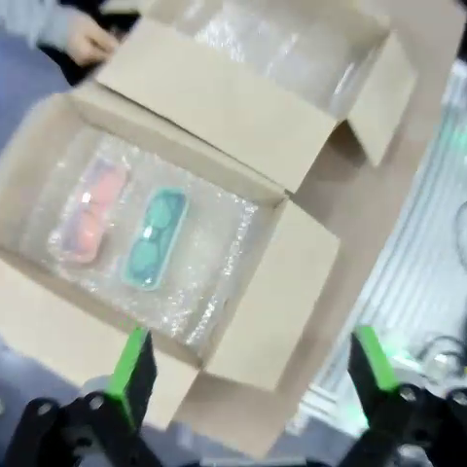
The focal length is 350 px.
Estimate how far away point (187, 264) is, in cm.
52.7
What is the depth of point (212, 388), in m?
0.517
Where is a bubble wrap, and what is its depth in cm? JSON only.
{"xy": [183, 308], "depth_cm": 51.9}
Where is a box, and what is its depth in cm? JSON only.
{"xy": [209, 63], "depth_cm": 45.4}
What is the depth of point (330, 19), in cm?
54.7
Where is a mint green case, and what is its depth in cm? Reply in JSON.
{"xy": [165, 211], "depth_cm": 52.1}
